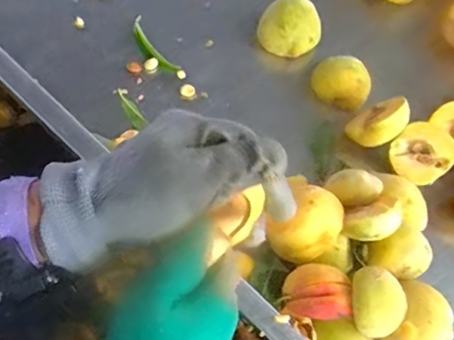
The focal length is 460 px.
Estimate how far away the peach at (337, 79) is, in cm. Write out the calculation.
Edge pixels: (309, 83), (372, 83)
True size ≈ 6.7 cm
Apparent size = 372 - 309 = 63 px
Distance = focal length · true size / apparent size = 460 · 6.7 / 63 = 48.9 cm
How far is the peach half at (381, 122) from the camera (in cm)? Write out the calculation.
Edge pixels: (349, 138), (409, 104)
True size ≈ 7.0 cm
Apparent size = √((409 - 349)² + (138 - 104)²) = 69 px
Distance = focal length · true size / apparent size = 460 · 7.0 / 69 = 46.7 cm
